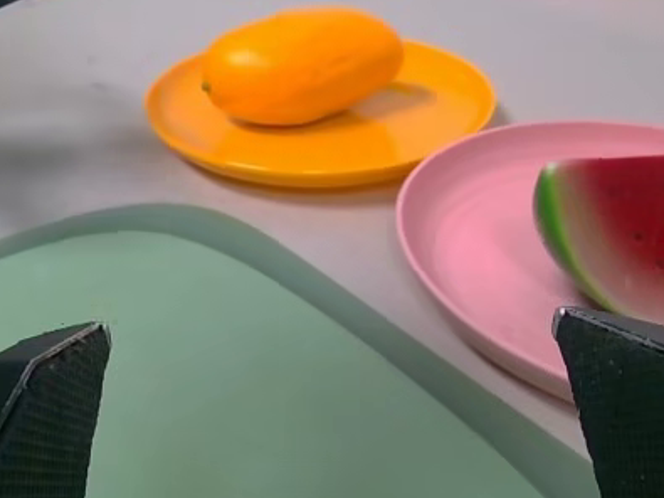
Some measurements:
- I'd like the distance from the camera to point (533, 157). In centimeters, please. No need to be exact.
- It's 33cm away.
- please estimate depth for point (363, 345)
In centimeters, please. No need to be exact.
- 24cm from the camera.
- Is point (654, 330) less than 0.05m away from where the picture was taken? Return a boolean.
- false
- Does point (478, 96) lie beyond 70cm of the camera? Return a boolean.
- false
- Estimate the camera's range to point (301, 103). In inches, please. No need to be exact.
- I'd estimate 14in.
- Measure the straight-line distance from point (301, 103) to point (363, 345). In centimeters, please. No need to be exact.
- Roughly 16cm.
